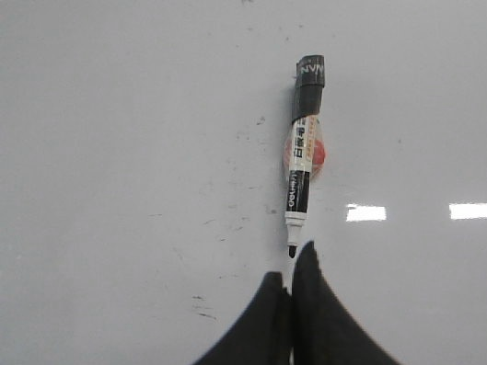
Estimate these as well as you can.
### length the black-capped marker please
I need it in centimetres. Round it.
14

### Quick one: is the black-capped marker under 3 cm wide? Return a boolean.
True

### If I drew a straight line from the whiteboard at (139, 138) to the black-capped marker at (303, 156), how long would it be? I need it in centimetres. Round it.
13

